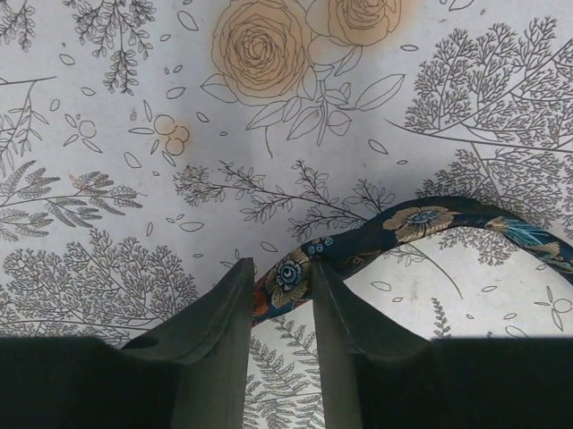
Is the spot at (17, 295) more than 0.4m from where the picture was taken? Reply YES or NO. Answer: NO
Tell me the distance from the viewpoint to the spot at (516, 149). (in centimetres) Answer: 14.2
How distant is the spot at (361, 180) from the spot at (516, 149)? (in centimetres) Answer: 5.8
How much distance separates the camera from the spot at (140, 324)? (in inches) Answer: 7.6
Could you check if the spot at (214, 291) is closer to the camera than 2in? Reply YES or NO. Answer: NO
